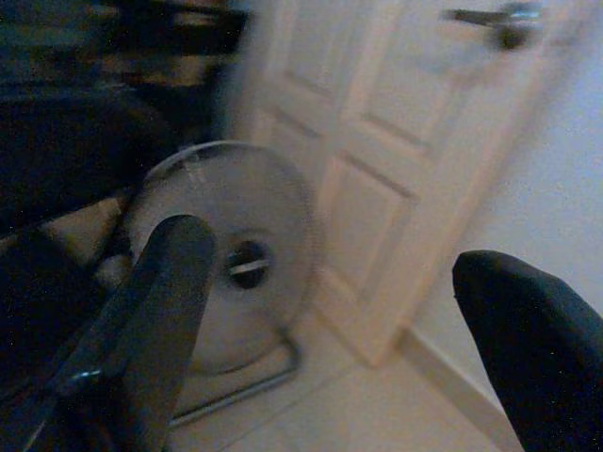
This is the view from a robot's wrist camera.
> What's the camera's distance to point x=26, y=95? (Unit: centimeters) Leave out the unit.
29.3
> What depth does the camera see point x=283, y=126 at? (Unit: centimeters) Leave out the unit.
101.5
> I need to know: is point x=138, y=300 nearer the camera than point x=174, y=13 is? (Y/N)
Y
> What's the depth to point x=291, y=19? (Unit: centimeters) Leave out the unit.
91.4
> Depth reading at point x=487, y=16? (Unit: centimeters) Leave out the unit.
61.8
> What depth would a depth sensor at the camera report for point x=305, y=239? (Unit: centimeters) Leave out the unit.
82.0
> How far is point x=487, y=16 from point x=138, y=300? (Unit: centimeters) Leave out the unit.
73.0
